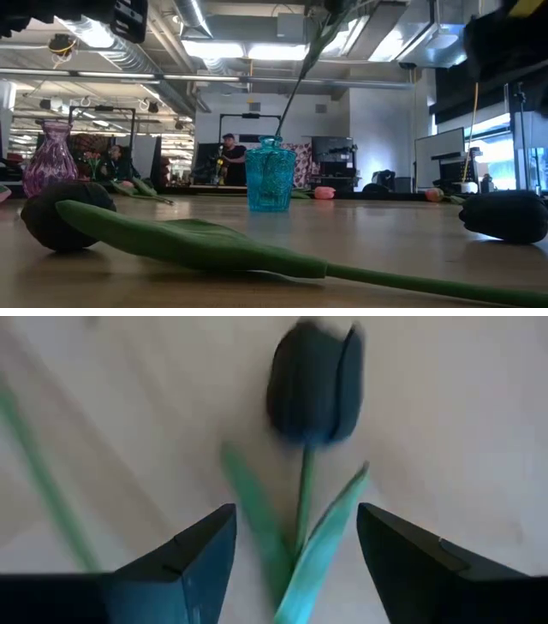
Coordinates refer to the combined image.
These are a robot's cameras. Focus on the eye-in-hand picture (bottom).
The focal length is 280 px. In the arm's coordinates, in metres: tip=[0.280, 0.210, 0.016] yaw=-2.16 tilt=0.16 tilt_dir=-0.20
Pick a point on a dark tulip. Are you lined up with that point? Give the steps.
Dark tulip: at (313, 388)
Spot straight below the gripper: (298, 501)
Gap right in the image ≈ 0.004 m
Gap up in the image ≈ 0.050 m
Image right, in the arm's axes = (cos(yaw), sin(yaw)) = (cos(-2.16), sin(-2.16)) = (-0.556, -0.831)
Image up, in the arm's axes = (-sin(yaw), cos(yaw)) = (0.831, -0.556)
Move = gap right · image right + gap up · image up = 0.004 · (-0.556, -0.831) + 0.050 · (0.831, -0.556) = (0.039, -0.031) m
New position = tip + move = (0.280, 0.210) + (0.039, -0.031) = (0.319, 0.179) m
Distance to move = √(0.039² + (-0.031)²) = 0.050 m
Lined up (within 0.02 m)? 0.050 ≥ 0.02, so no
